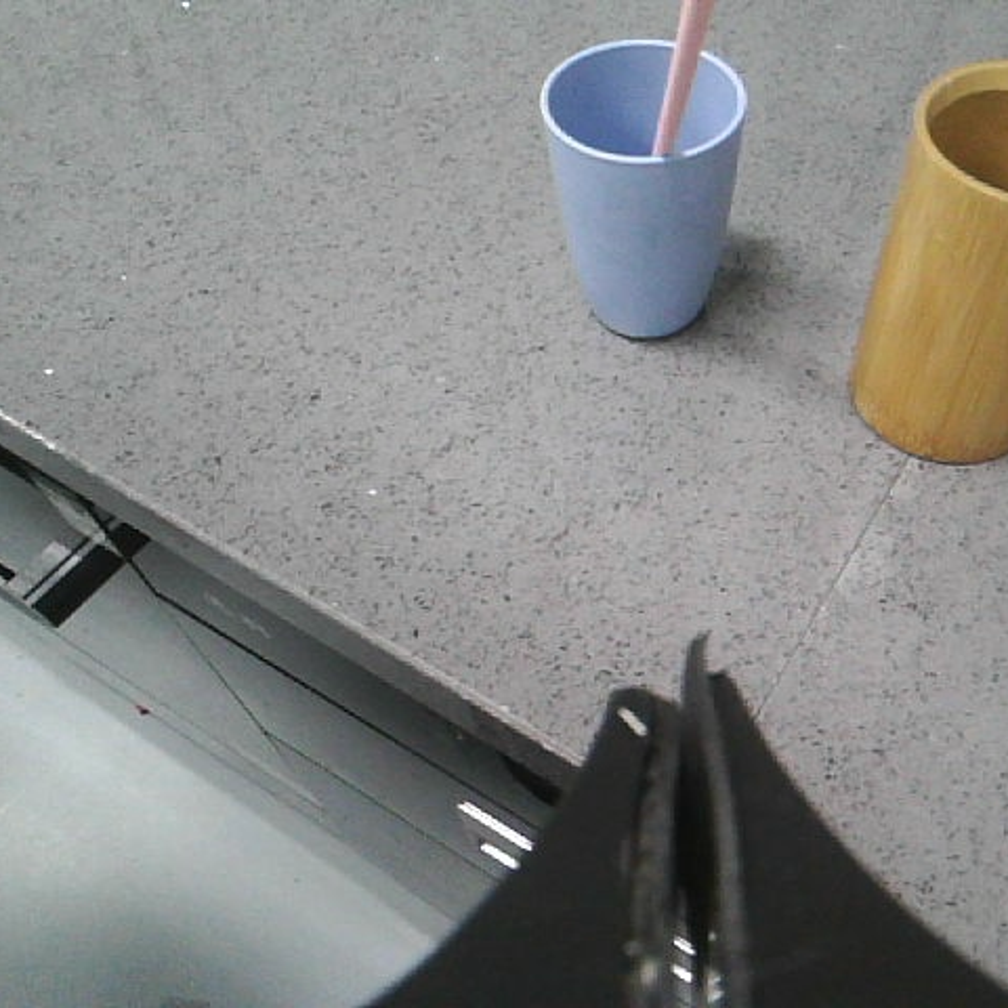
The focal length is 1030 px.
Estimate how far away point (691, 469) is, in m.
0.423
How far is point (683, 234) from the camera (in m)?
0.405
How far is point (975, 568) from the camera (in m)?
0.395
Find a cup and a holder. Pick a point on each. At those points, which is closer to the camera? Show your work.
Cup: at (639, 190), depth ≈ 38.1 cm
Holder: at (1000, 261), depth ≈ 33.7 cm
Compare the depths: 33.7 < 38.1
Closer to the camera: holder
